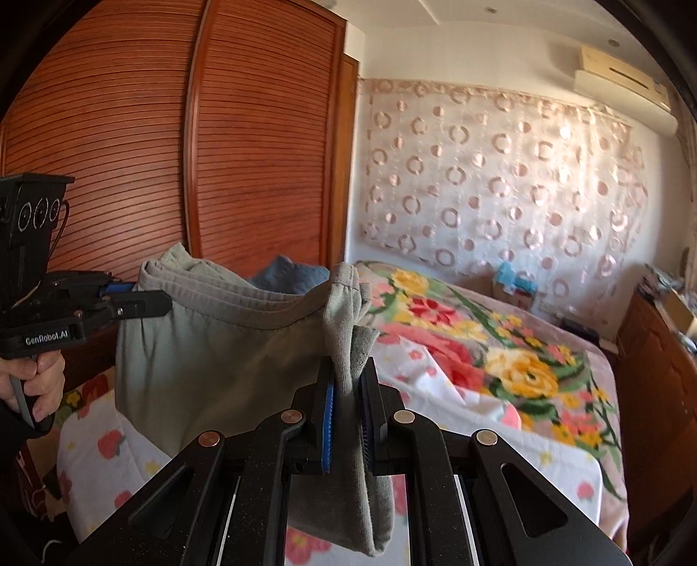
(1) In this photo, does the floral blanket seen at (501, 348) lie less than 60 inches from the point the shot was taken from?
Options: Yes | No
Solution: Yes
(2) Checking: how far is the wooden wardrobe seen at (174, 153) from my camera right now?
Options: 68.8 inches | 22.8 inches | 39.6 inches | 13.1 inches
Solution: 22.8 inches
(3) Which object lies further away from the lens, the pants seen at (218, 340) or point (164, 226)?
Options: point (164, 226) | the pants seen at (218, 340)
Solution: point (164, 226)
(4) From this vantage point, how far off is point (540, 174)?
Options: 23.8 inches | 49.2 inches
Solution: 49.2 inches
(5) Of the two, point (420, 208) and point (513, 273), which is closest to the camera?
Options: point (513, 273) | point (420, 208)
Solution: point (513, 273)
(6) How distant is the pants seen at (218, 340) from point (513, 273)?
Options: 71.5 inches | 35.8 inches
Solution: 71.5 inches
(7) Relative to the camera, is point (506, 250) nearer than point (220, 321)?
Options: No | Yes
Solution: No
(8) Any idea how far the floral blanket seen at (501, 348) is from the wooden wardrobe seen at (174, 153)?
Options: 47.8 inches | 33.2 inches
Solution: 47.8 inches
